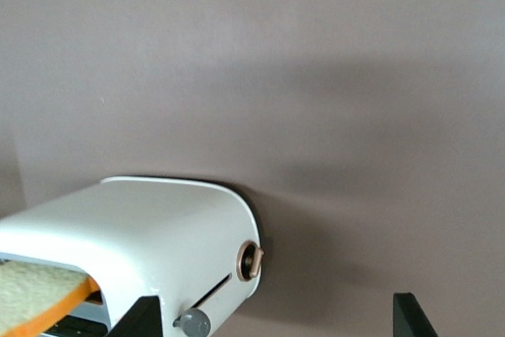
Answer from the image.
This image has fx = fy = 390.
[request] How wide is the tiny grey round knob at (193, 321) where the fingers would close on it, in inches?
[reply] Around 0.9 inches.
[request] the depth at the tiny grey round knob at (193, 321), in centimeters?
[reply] Around 29.1 centimeters.
